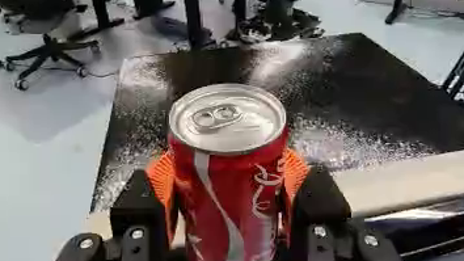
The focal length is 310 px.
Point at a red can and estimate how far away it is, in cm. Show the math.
Position in the image: (239, 222)
Endpoints: (176, 184), (281, 184)
Apparent span = 281 - 176 = 105 px
Actual span ~ 5.0 cm
Depth = focal length * actual span / apparent span = 310 * 5.0 / 105 = 14.8 cm
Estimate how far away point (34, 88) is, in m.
2.064
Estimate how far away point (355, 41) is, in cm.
60.3
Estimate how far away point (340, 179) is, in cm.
31.4
